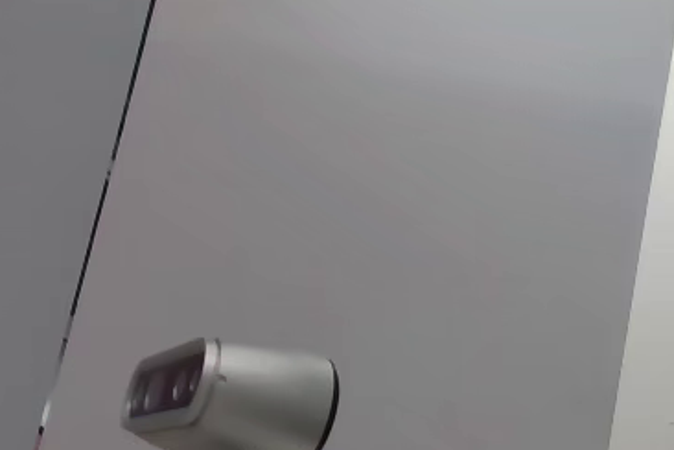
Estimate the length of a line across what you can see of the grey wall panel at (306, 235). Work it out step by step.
Real size: about 39.5 cm
Edge pixels: (106, 203), (631, 287)
Size in pixels = sqrt((631 - 106)^2 + (287 - 203)^2) = 532 px
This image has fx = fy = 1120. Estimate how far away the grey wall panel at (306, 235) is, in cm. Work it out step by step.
Depth = focal length * real size / size in pixels = 1120 * 39.5 / 532 = 83.2 cm
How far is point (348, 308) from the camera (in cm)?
81.5
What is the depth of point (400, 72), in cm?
85.2
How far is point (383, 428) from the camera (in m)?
0.793
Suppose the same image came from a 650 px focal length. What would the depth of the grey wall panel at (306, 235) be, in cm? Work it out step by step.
Depth = focal length * real size / size in pixels = 650 * 39.5 / 532 = 48.3 cm
